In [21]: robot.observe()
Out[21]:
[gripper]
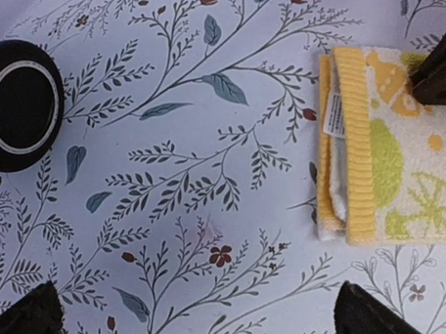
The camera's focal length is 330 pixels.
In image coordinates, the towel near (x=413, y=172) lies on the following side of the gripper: right.
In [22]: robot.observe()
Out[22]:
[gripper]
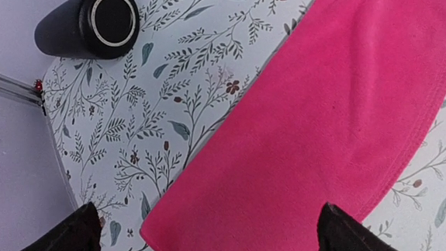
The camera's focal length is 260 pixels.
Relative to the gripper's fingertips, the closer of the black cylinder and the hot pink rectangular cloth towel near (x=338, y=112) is the hot pink rectangular cloth towel.
